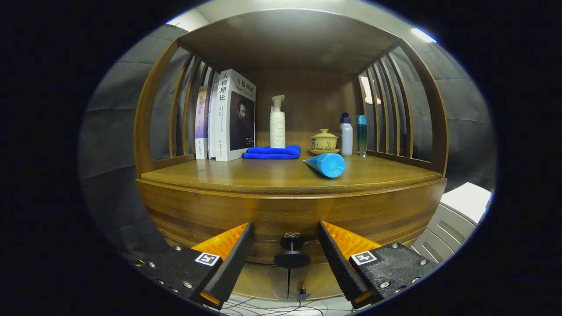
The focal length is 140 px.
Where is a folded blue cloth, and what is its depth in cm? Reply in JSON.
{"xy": [272, 152], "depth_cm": 34.4}
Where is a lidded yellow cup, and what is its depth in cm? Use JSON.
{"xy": [324, 141], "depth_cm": 36.0}
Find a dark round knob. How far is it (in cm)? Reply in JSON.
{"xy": [292, 252], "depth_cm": 10.4}
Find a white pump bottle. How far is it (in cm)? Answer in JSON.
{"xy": [277, 123], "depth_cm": 37.4}
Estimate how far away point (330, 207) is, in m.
0.136
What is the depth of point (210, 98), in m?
0.301
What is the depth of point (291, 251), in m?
0.106
